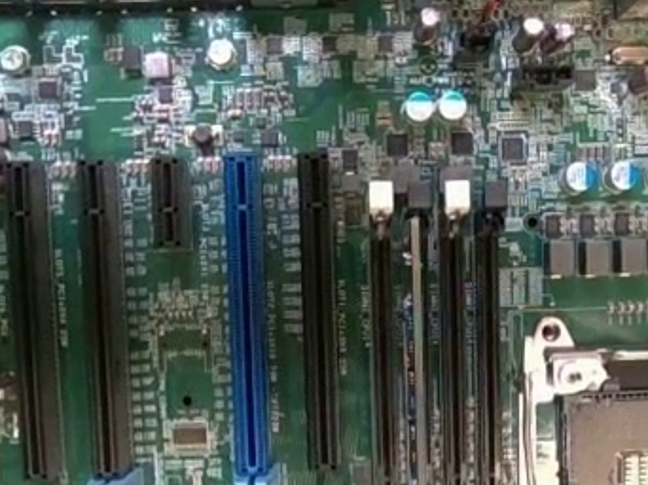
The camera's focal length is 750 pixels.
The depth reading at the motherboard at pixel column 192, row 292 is 0.219 metres.
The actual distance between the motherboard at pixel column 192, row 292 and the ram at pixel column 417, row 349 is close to 0.067 metres.
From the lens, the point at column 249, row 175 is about 0.212 metres away.
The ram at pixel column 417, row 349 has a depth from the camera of 0.208 metres.
